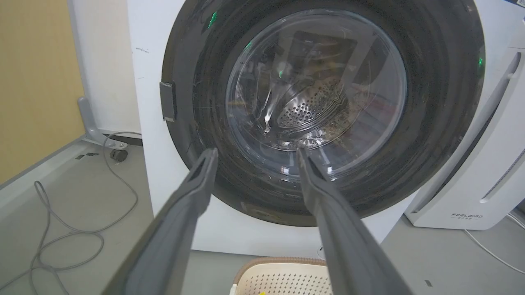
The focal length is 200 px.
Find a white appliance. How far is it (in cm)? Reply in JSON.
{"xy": [434, 40], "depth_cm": 25.8}
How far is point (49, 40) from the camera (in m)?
0.65
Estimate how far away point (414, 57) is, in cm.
28.8
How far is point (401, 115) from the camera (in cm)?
34.3
